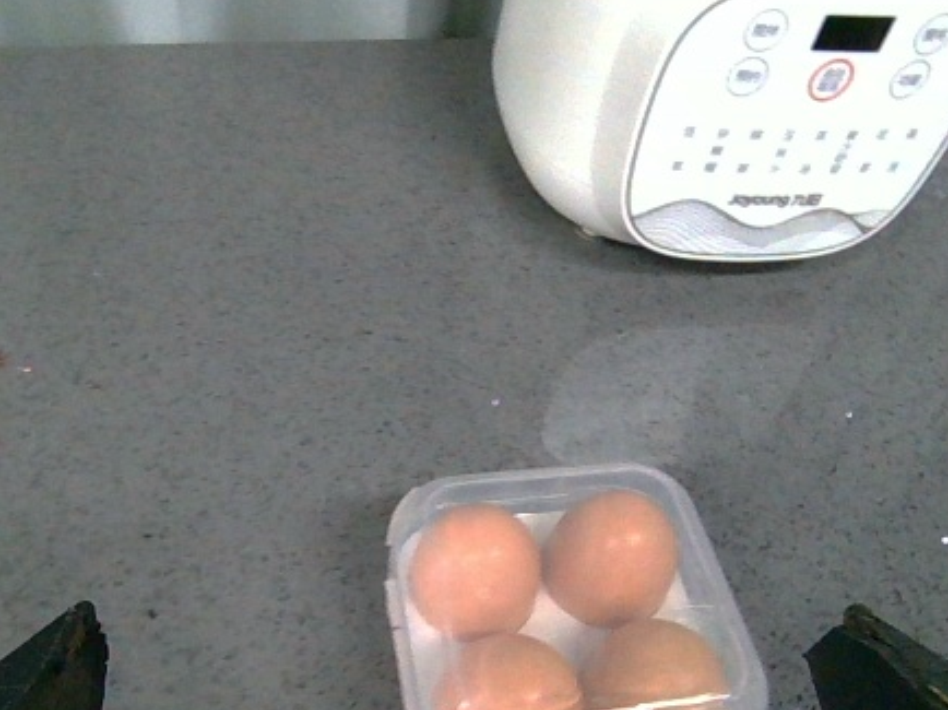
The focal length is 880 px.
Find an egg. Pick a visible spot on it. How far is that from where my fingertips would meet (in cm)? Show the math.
Where the fingertips would meet: pixel (457, 638), depth ≈ 10.2 cm
Egg: pixel (612, 549), depth ≈ 26.9 cm
Forward = object depth - fingertip depth = 26.9 - 10.2 = 16.7 cm
Right of the fingertips ≈ 6.2 cm
Down from the fingertips ≈ 0.8 cm
Total distance = sqrt(forward^2 + right^2 + down^2) = sqrt(16.7^2 + 6.2^2 + 0.8^2) = 17.8 cm
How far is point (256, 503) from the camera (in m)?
0.340
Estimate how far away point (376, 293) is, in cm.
42.6
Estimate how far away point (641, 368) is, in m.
0.406
